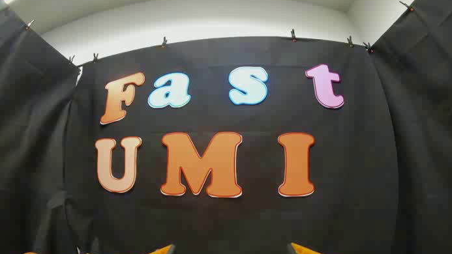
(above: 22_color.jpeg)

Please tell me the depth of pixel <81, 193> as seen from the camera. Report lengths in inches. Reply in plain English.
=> Depth: 39.1in.
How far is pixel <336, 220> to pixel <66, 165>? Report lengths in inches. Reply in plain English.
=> Close to 60.7in.
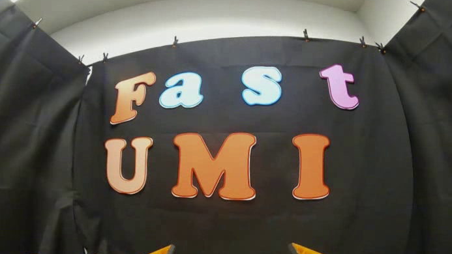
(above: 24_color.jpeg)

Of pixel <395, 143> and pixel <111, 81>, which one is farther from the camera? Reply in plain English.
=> Pixel <111, 81> is farther.
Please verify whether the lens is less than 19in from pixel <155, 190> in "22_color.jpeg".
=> no
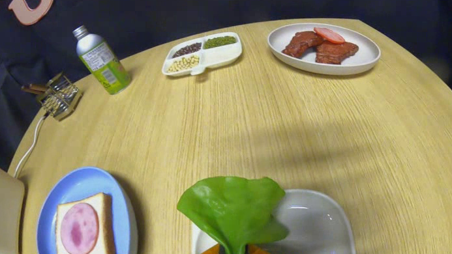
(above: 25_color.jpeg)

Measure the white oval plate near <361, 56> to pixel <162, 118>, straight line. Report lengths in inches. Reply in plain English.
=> approx 14.0in
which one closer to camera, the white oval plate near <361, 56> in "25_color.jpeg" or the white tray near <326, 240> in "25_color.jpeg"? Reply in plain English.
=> The white tray is closer.
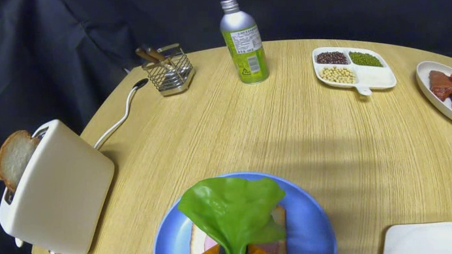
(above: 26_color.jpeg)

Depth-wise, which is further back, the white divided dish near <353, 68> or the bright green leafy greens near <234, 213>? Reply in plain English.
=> It's the white divided dish.
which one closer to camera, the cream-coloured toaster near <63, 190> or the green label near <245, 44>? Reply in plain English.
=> The cream-coloured toaster is closer.
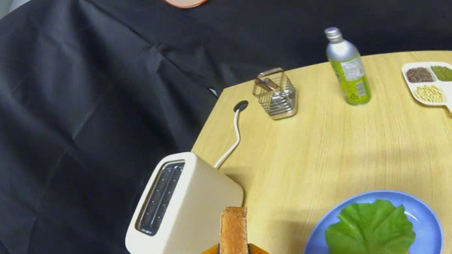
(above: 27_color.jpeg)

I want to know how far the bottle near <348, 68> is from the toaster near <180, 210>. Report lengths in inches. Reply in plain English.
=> Straight line: 15.8in.
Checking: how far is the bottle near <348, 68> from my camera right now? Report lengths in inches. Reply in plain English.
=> Looks like 13.4in.
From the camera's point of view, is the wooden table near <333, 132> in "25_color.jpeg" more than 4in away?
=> yes
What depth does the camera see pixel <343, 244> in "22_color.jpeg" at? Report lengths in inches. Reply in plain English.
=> It's 27.6in away.
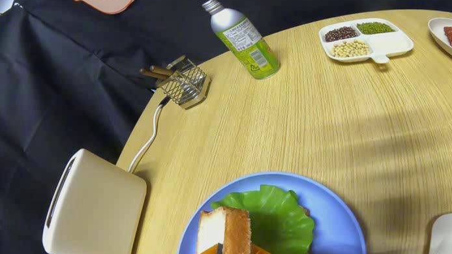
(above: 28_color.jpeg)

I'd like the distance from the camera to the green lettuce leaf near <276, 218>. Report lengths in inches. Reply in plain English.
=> It's roughly 7.5in from the lens.
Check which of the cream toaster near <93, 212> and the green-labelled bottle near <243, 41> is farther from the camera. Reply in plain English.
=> The green-labelled bottle.
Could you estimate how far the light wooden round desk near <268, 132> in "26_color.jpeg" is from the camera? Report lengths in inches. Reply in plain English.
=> Around 13.0in.
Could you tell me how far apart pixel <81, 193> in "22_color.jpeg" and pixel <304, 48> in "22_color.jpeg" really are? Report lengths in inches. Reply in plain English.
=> Roughly 63.3in.
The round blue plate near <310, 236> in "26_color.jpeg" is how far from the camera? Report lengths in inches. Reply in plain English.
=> 7.2in.
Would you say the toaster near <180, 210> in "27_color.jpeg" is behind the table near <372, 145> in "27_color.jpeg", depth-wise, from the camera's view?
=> no
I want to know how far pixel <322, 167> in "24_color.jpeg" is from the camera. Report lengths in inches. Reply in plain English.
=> The camera is 32.4in from pixel <322, 167> in "24_color.jpeg".
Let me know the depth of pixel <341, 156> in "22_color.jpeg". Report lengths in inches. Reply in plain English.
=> It's 33.7in away.
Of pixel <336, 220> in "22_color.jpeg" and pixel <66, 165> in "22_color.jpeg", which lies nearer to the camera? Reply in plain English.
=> Pixel <336, 220> in "22_color.jpeg" is the nearer one.
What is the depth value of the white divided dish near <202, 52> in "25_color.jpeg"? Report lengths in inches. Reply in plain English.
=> The depth is 16.1in.
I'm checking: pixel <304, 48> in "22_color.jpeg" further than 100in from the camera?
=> no
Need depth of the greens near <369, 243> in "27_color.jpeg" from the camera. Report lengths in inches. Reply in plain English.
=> Roughly 7.7in from the viewpoint.
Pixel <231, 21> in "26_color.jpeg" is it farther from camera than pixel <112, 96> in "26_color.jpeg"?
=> no
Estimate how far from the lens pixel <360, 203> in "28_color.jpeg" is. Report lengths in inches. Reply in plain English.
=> Somewhere near 6.5in.
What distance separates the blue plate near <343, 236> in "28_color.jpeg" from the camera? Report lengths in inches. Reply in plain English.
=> 5.5in from the camera.
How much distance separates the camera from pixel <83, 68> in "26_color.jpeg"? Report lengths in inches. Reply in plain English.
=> Somewhere near 32.5in.
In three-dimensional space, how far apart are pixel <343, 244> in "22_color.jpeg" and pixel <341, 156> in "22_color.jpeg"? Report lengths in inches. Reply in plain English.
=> roughly 18.3in
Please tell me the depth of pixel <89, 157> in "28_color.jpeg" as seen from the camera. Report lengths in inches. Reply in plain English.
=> It's about 12.1in away.
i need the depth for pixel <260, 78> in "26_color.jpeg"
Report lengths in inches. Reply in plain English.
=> Depth: 16.7in.
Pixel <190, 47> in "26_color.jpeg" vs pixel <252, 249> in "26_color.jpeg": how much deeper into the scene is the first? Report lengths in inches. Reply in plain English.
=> 28.2in more distance.
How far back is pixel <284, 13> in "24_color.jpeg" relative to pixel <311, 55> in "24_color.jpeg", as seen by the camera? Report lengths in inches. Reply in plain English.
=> I'd say 14.4in.
